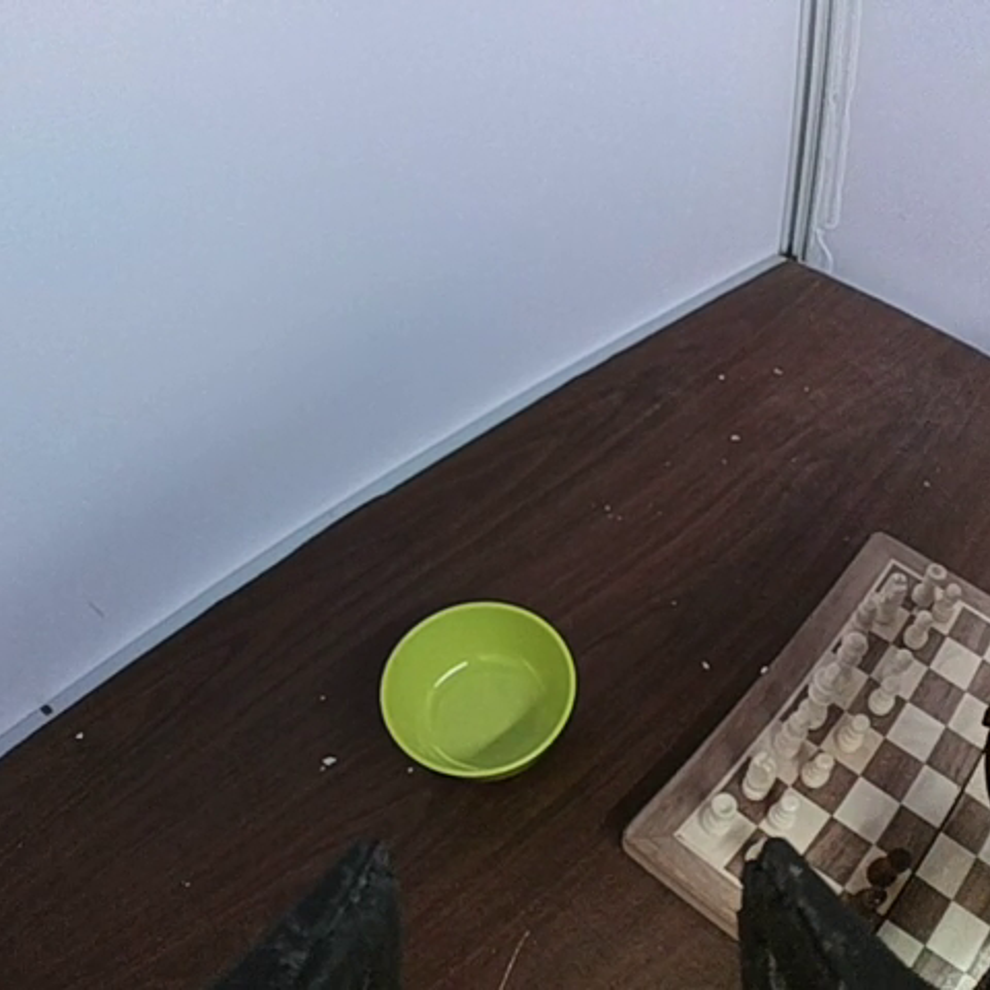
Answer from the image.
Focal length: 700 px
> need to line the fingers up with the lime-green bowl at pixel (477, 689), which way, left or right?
For the lime-green bowl, it's left.
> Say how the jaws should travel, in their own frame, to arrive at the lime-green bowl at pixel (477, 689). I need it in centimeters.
The gripper should go 5.8 cm to the left, 18.8 cm down and 27.8 cm forward.
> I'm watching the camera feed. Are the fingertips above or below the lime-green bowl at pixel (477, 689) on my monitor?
The fingertips appear below the lime-green bowl at pixel (477, 689) in the image.
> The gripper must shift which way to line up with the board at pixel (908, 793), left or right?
The answer is right.
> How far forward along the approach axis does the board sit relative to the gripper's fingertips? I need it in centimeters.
Close to 18.7 cm.
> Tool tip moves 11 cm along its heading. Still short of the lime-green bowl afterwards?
Yes.
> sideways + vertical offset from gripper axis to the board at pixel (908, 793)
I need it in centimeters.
The alignment correction needed for the board at pixel (908, 793) in the tool frame is 19.5 cm to the right and 20.0 cm down.
